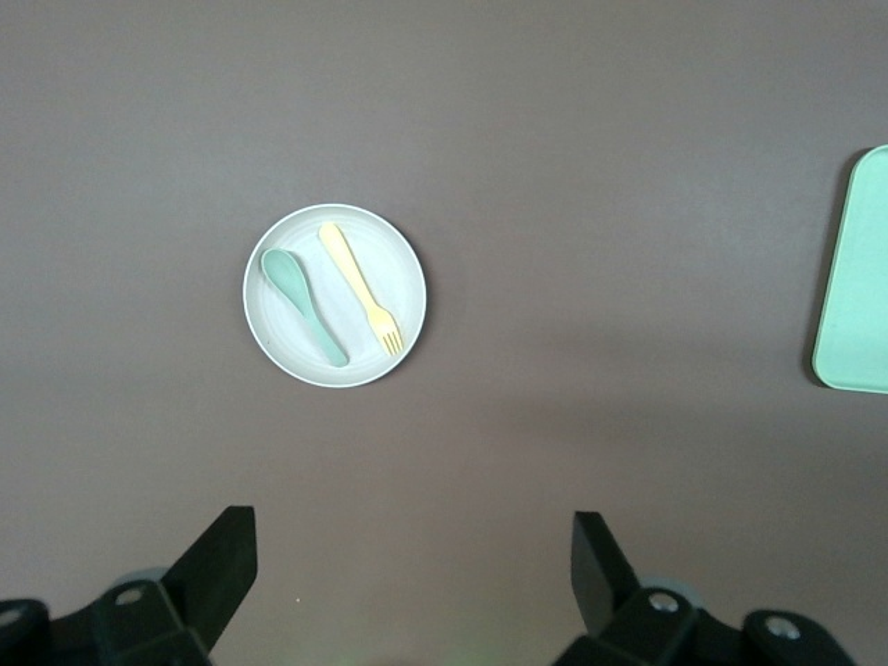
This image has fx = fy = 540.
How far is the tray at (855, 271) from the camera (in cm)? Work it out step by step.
Physical size ~ 23.6 cm
Opposite edges: (849, 176), (849, 390)
Apparent size = 390 - 176 = 214 px
Distance = focal length * physical size / apparent size = 540 * 23.6 / 214 = 59.6 cm
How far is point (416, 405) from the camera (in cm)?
62.1
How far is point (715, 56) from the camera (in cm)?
56.4
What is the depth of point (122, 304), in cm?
60.9
